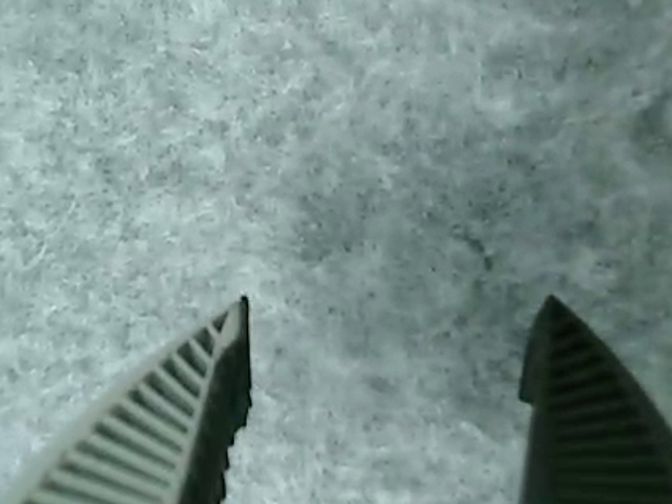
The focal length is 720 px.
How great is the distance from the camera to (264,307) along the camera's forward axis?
0.437ft

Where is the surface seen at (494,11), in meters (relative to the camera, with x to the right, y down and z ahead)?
(0.026, -0.040, 0.121)

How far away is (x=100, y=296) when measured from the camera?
13.3 cm

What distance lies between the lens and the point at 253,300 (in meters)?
0.133

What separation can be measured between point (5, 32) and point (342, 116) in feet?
0.200

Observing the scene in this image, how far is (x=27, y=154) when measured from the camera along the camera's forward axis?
0.128 meters

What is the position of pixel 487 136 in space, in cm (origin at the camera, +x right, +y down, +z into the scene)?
(2.6, -2.0, 12.6)

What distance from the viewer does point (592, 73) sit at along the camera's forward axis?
0.123 m

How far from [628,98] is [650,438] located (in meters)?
0.061

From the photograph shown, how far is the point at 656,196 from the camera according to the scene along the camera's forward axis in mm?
127

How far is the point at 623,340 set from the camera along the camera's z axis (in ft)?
0.438

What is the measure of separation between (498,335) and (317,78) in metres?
0.057

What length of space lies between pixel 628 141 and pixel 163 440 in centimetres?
9.1

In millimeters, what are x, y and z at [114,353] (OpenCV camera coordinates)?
(-42, 19, 136)

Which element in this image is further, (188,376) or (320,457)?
(320,457)

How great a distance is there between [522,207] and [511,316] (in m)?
0.020

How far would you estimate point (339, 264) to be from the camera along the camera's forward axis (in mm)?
131

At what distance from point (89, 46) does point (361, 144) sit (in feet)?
0.166

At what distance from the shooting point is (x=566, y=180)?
0.127 meters
